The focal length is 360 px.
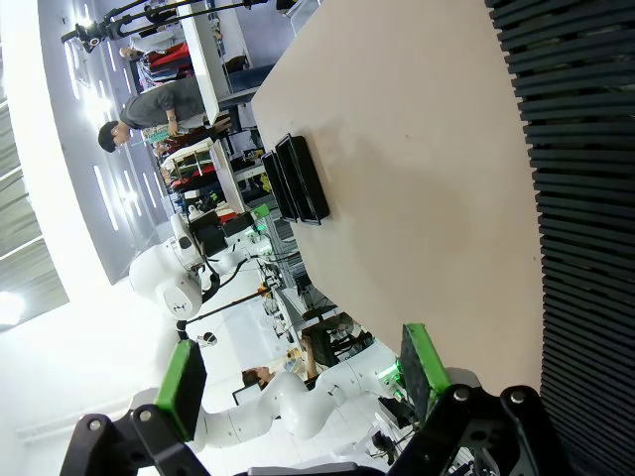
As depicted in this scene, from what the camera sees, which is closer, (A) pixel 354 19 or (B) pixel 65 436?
(A) pixel 354 19

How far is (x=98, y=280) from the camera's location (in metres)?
3.724

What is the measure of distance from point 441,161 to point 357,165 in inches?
7.54

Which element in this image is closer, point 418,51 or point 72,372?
point 418,51

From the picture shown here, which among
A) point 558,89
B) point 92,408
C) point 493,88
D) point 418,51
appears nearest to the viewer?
point 558,89

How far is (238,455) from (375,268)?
3234 millimetres

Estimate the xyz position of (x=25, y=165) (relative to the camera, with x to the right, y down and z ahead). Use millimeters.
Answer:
(-3512, -967, 3176)

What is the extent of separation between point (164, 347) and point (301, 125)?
594 mm

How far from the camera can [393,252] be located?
51.1cm

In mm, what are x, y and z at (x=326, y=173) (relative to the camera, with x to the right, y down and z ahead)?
(14, -131, 635)

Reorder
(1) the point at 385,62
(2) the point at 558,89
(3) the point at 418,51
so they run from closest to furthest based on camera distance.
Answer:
1. (2) the point at 558,89
2. (3) the point at 418,51
3. (1) the point at 385,62

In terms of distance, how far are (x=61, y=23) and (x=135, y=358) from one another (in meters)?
5.110

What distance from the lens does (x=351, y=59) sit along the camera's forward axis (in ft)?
1.328

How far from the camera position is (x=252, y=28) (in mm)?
3296

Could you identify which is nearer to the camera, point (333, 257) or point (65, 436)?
point (333, 257)

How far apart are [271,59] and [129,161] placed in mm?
4412

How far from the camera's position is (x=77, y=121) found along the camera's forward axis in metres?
4.101

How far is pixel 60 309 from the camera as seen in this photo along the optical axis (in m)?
3.551

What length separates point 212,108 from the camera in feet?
6.181

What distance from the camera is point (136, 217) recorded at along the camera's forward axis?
5.980 m

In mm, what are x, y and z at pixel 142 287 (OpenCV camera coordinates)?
(-373, 87, 693)

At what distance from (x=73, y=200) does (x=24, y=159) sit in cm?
89.1

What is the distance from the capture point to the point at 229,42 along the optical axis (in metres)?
4.127
